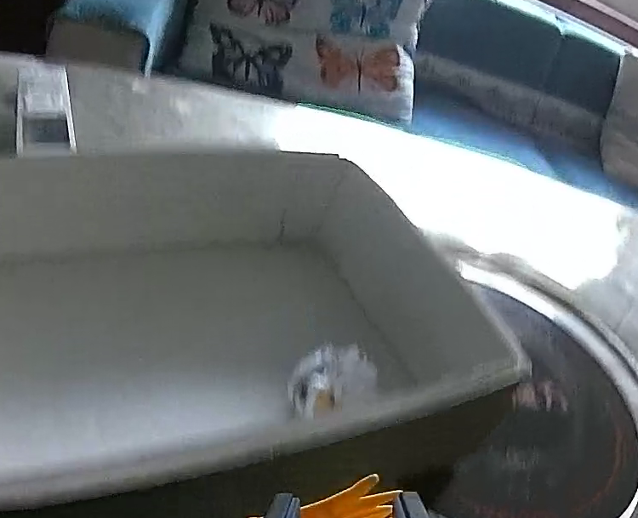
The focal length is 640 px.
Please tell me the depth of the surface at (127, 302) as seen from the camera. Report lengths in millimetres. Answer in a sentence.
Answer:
From the lens, the surface at (127, 302) is about 337 millimetres away.
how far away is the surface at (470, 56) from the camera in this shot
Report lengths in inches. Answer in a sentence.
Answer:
The surface at (470, 56) has a depth from the camera of 77.0 inches.
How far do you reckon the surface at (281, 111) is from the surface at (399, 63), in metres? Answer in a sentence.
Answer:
The direct distance between the surface at (281, 111) and the surface at (399, 63) works out to 1.150 metres.
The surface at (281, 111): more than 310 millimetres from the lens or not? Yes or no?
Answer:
Yes
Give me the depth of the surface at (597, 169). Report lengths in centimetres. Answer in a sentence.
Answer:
The estimated depth of the surface at (597, 169) from the camera is 197.0 centimetres.
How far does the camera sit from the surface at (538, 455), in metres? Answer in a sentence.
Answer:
The camera sees the surface at (538, 455) at a depth of 0.341 metres.
